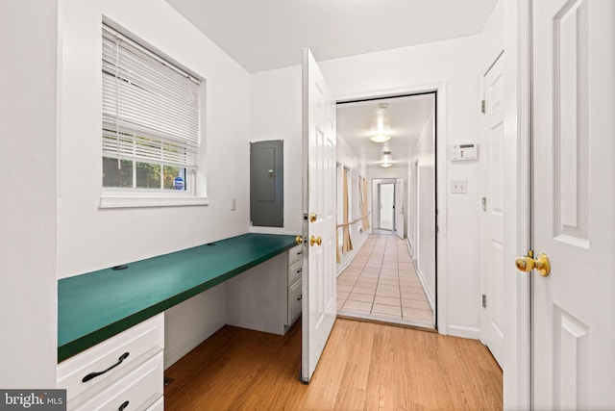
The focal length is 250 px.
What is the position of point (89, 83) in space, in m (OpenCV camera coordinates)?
(-1.12, -0.63, 1.30)

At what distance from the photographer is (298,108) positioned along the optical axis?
2.53 m

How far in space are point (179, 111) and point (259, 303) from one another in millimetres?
1724

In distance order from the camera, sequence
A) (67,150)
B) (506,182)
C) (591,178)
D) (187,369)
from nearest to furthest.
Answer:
(591,178), (506,182), (67,150), (187,369)

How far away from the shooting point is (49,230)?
461 millimetres

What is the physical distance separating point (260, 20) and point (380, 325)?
9.09 feet

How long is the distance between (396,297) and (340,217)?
5.96 ft

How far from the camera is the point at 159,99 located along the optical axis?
1782 mm

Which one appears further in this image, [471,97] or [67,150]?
[471,97]

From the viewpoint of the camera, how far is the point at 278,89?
265 cm

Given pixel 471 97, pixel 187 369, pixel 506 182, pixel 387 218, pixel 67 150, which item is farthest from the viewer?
pixel 387 218

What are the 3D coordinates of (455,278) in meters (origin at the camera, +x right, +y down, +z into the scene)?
(1.26, 0.62, 2.17)

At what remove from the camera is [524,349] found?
0.87 meters

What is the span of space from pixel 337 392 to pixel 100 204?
172cm

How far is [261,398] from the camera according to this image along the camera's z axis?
1.49 m

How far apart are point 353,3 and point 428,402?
257 centimetres

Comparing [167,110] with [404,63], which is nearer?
[167,110]

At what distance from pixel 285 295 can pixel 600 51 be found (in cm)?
215

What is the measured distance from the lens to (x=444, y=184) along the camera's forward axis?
2205 millimetres

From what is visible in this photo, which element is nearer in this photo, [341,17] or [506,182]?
[506,182]

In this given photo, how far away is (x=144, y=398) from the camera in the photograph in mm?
915

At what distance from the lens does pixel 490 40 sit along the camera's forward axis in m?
1.87

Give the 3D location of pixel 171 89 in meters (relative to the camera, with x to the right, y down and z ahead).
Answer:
(-1.00, -0.85, 1.87)
